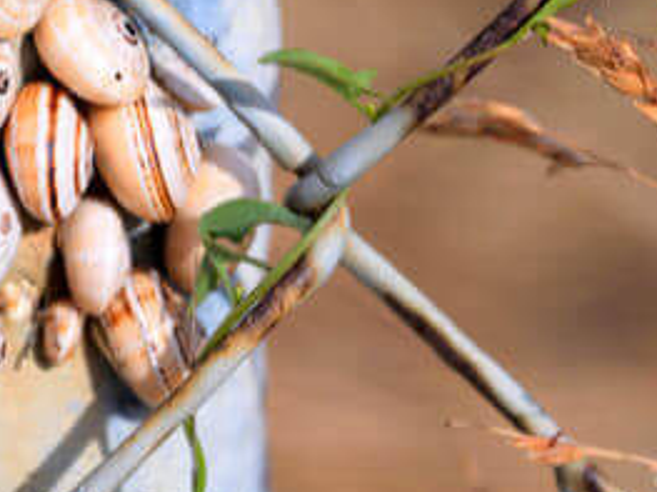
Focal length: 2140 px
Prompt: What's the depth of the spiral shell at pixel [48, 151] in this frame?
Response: Estimated at 0.210 meters.

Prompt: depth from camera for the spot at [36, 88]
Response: 0.211 meters from the camera.

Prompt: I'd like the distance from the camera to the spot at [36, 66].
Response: About 0.213 meters from the camera.

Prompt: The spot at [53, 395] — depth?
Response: About 0.223 meters.

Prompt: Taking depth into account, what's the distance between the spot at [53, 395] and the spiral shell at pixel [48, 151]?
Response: 0.030 meters

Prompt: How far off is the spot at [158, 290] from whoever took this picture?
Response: Its depth is about 0.222 meters.

